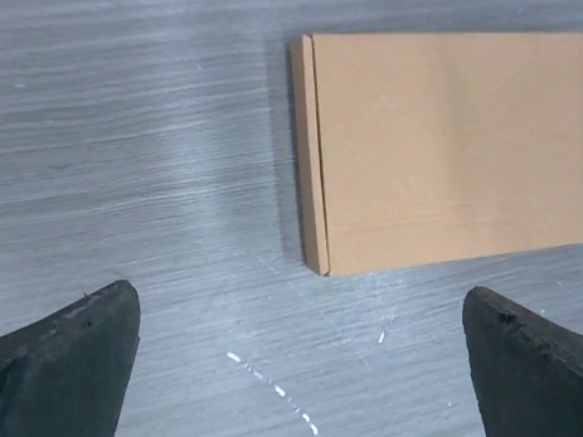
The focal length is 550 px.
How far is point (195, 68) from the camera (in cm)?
30.2
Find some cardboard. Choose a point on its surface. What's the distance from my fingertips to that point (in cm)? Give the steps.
Where the fingertips would meet: pixel (299, 293), depth ~ 14.9 cm
Cardboard: pixel (458, 129), depth ~ 31.4 cm
Ahead = object depth - fingertip depth = 31.4 - 14.9 = 16.5 cm
Right of the fingertips ~ 9.0 cm
Down from the fingertips ~ -7.5 cm
Straight-line distance = sqrt(ahead**2 + right**2 + down**2) = sqrt(16.5**2 + 9.0**2 + (-7.5)**2) = 20.2 cm
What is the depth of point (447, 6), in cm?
33.9
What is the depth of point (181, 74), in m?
0.300
